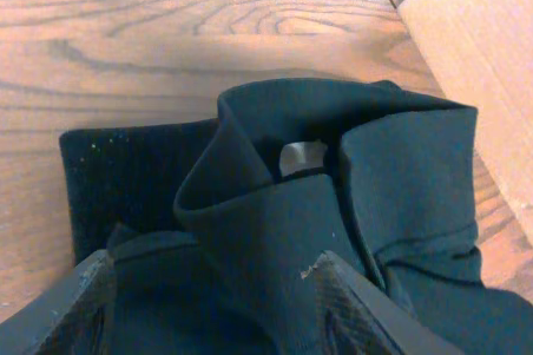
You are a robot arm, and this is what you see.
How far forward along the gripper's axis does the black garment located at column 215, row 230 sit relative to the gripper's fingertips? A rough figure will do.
Roughly 4 cm.
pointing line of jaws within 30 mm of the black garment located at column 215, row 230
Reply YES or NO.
YES.
